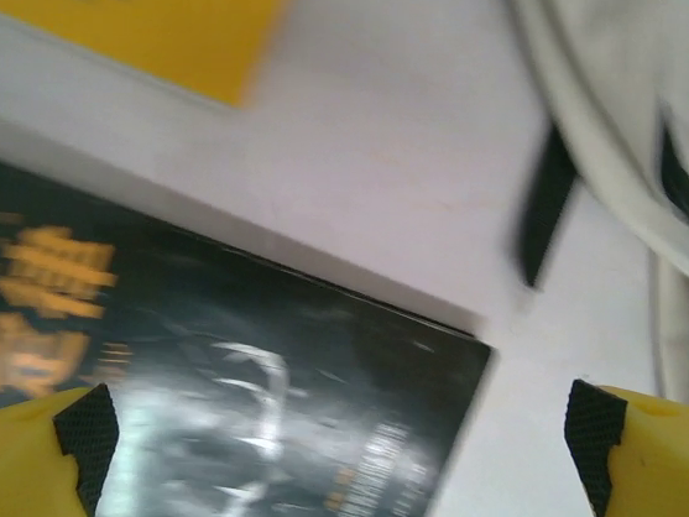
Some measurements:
(1) which direction does the black book located at (219, 392) have to move sideways to be centered in the pic?
Solution: Right.
(2) quick one: in the image, would the backpack located at (627, 83) go down or up to get to the black book located at (219, 392)?
Solution: Down.
(3) If only the gripper can move, must it move right to line up with the backpack located at (627, 83)? (Y/N)
Solution: Y.
